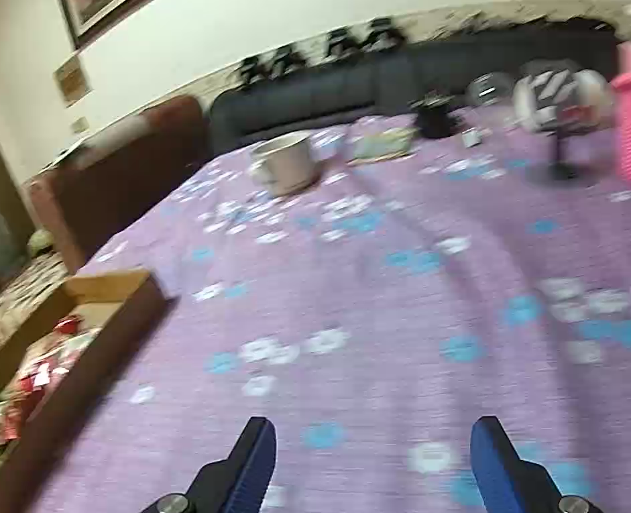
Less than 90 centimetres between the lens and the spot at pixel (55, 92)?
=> no
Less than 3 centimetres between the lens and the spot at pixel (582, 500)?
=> no
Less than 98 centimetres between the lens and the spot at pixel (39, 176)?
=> no
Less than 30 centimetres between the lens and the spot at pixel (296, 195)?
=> no
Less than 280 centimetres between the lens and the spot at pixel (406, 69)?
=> yes
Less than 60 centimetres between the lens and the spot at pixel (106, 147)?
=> no
